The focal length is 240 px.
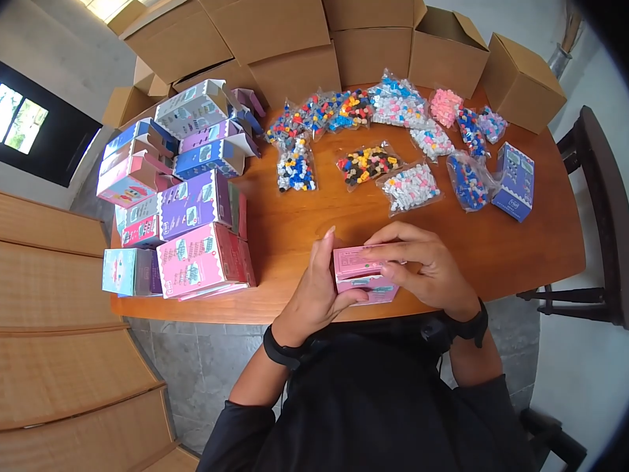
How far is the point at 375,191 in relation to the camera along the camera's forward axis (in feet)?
1.280

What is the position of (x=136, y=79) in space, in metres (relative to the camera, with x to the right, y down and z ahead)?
(-0.437, -0.415, 0.393)

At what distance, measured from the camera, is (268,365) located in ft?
1.061

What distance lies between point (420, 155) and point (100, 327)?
5.748 feet

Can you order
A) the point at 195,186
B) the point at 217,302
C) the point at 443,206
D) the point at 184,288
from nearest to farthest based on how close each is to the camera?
the point at 184,288 < the point at 195,186 < the point at 443,206 < the point at 217,302

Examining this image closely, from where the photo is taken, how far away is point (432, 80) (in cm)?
37.8

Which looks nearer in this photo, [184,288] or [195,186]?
[184,288]

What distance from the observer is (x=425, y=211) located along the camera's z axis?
14.51 inches

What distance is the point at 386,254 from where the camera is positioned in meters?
0.244

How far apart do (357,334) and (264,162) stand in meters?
0.422

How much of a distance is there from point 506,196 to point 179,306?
656 mm

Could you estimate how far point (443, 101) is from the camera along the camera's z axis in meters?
0.383

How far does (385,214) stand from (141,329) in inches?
67.95

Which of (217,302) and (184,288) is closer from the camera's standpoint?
(184,288)

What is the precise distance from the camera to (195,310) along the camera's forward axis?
41.0 cm

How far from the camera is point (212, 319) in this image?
1.323 ft

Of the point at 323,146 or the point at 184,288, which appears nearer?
the point at 184,288

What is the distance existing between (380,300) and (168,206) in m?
0.344

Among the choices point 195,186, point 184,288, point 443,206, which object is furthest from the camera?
point 443,206

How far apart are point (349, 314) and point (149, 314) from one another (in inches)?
16.76

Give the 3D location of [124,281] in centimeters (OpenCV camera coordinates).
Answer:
(-31.7, 7.4, 31.0)

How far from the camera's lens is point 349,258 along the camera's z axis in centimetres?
26.4

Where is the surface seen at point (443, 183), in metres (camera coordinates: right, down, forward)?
(0.224, -0.092, 0.372)
